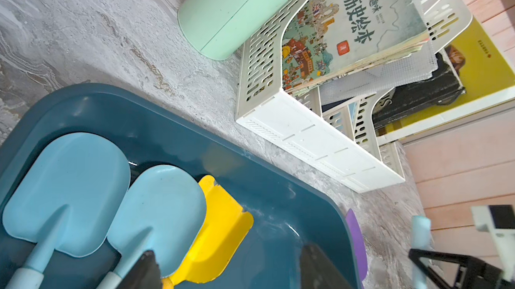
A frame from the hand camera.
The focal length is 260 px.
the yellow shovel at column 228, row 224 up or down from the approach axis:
down
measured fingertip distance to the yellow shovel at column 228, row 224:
192 mm
